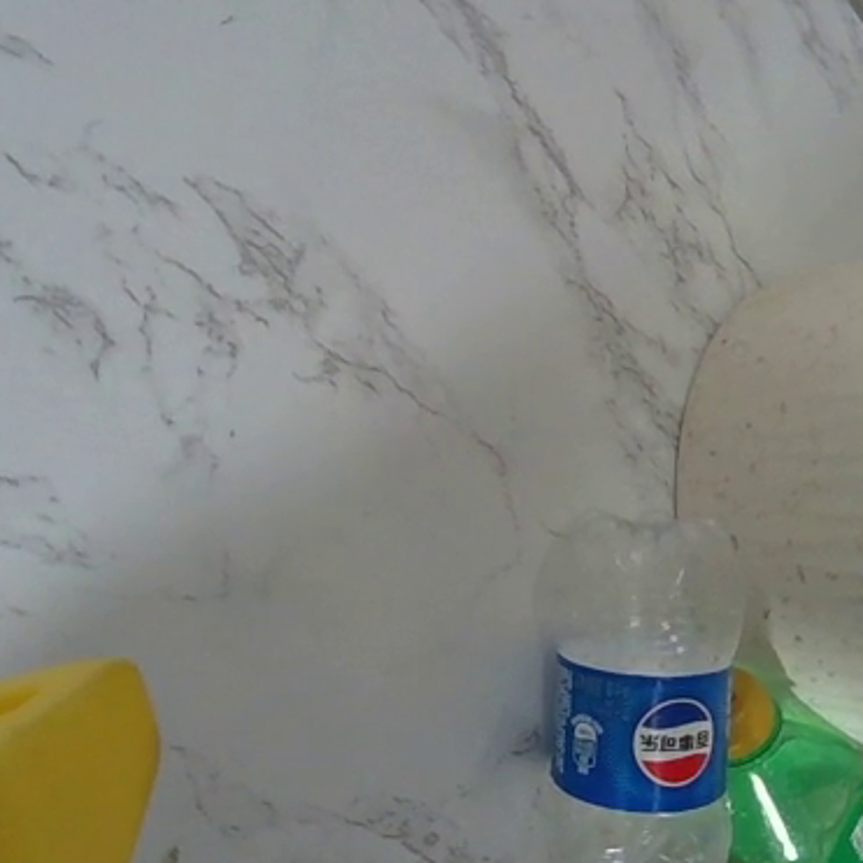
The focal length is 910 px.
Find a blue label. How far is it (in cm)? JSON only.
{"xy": [638, 740], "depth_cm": 27.1}
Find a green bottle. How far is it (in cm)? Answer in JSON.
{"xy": [817, 833], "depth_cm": 32.2}
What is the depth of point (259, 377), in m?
0.26
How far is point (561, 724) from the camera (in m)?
0.29
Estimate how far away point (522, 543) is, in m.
0.31
